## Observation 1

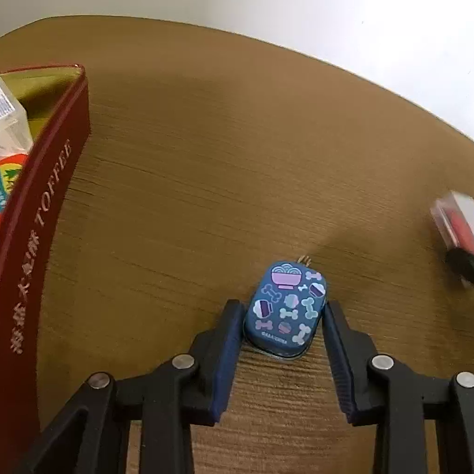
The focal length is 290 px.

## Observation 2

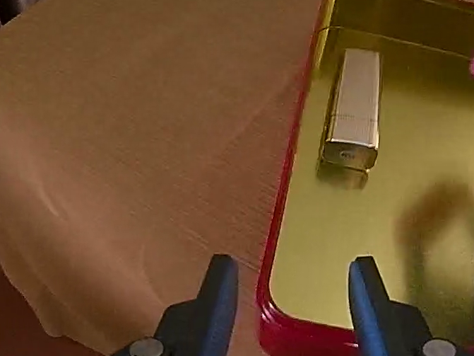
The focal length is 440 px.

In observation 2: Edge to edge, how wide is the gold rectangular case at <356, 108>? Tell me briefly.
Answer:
Close to 0.029 m.
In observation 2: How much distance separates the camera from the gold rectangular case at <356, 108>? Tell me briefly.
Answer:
Roughly 0.257 m.
